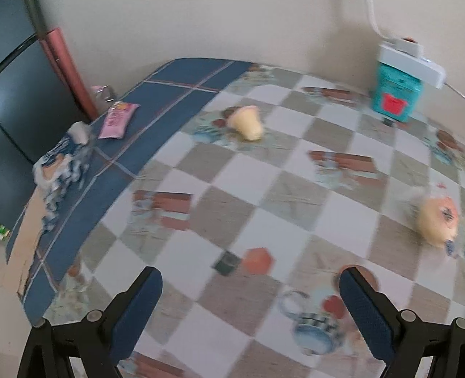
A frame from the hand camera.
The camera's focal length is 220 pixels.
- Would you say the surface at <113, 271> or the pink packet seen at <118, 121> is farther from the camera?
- the pink packet seen at <118, 121>
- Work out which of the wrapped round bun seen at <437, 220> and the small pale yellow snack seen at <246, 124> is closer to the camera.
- the wrapped round bun
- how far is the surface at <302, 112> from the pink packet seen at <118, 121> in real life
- 12.9 in
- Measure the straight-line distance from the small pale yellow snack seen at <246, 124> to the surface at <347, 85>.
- 9.9 in
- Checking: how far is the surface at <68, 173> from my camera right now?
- 11.1 in
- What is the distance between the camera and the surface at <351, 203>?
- 9.0 in
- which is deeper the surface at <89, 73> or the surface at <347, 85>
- the surface at <89, 73>
